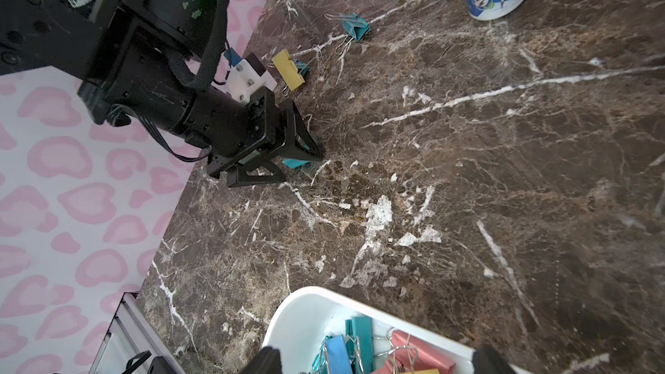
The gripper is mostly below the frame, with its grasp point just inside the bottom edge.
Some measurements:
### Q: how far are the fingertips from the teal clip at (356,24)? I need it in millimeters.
428

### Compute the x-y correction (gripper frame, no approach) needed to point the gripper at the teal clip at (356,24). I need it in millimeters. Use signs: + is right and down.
[-27, -135]

